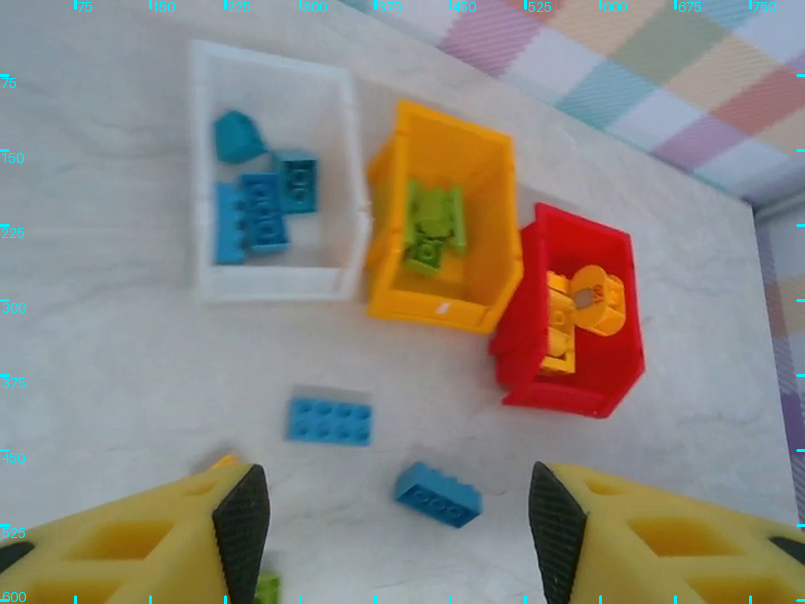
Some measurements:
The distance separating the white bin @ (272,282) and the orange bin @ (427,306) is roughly 0.129 metres.
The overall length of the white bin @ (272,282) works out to 0.186 metres.
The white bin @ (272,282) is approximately 0.124 metres in width.
